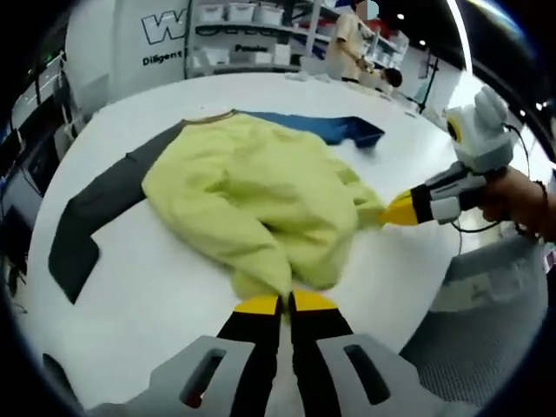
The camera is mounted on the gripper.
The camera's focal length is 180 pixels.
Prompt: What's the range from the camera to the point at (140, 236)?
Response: 15.8 cm

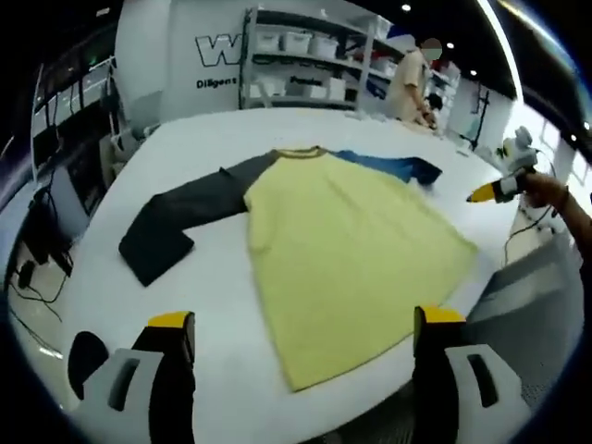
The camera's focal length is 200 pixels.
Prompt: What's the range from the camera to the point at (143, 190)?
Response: 30.7 cm

